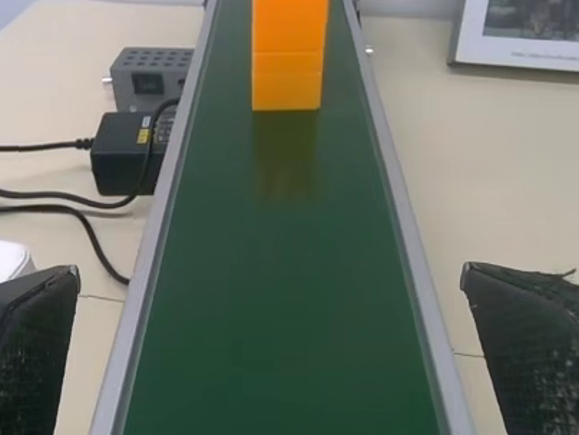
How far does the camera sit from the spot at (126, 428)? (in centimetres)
Roughly 14.1cm
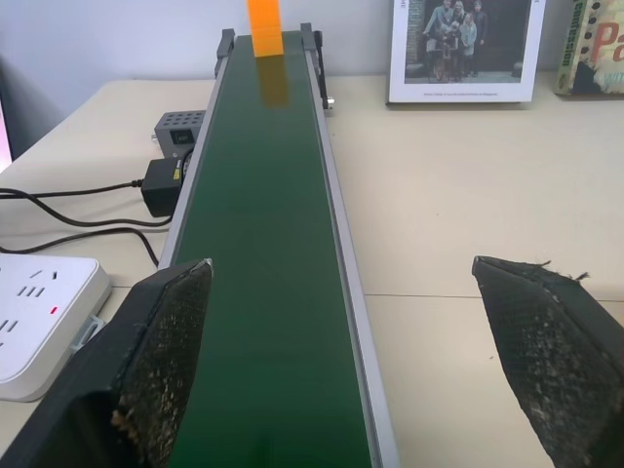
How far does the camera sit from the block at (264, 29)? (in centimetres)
Roughly 42.3cm
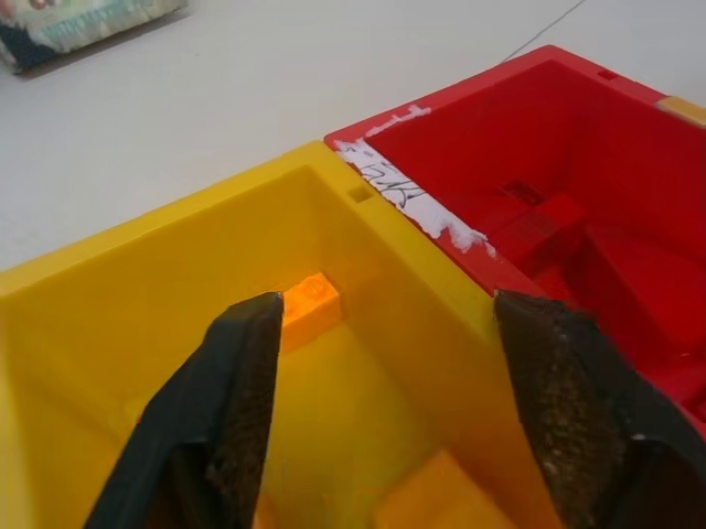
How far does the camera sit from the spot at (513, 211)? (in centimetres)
Roughly 19.2cm
